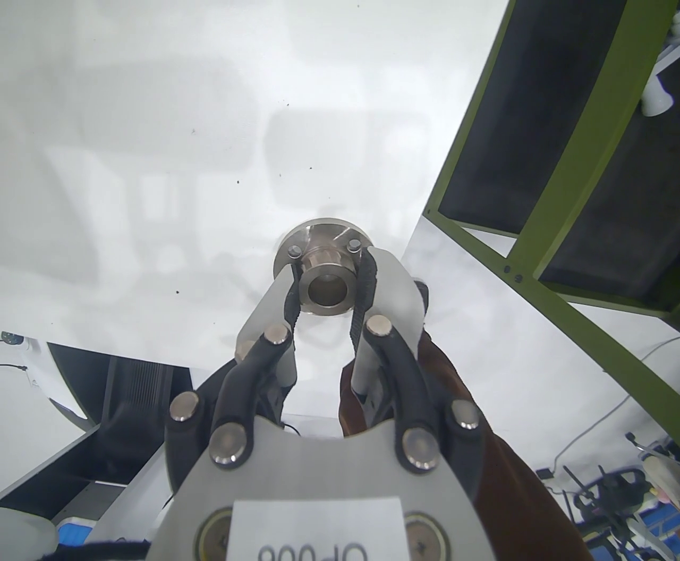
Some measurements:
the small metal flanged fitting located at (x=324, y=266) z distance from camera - 116 mm
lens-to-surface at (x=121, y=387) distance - 608 mm
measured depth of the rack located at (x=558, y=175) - 298 mm
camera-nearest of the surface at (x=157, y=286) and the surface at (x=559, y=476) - the surface at (x=157, y=286)
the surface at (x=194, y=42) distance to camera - 90 mm
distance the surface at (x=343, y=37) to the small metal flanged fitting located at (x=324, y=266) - 90 mm
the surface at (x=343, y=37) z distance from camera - 91 mm
